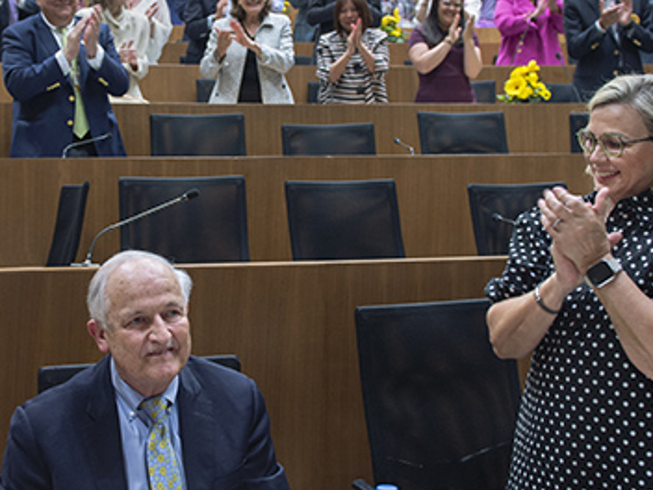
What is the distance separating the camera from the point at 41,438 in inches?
52.5

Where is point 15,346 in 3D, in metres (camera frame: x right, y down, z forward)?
(-0.67, 0.22, 1.99)

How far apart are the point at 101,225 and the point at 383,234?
922 millimetres

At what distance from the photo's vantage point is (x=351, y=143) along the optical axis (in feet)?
12.7

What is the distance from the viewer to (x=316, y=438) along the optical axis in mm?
2154

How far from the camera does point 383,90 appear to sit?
15.0 ft

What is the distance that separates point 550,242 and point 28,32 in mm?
2471

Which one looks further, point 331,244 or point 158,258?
point 331,244

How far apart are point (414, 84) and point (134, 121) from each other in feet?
6.42

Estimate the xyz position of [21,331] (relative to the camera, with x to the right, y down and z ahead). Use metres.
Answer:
(-0.66, 0.19, 1.99)

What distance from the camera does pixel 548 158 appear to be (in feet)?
11.3

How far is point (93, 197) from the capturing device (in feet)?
10.0

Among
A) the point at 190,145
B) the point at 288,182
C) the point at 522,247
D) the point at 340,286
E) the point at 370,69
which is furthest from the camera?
the point at 370,69

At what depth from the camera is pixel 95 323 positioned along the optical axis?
4.81 feet

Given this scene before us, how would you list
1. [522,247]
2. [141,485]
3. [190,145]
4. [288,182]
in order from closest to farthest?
[141,485], [522,247], [288,182], [190,145]

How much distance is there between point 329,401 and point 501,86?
12.2ft

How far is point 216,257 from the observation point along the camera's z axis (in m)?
2.90

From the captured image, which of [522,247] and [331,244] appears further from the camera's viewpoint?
[331,244]

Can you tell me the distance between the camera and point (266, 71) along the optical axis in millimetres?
4457

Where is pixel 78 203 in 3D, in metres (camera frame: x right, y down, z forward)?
(-0.67, -0.11, 2.51)

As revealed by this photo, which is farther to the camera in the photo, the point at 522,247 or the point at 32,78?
the point at 32,78

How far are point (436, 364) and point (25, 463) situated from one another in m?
0.82

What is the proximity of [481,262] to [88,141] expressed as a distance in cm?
155
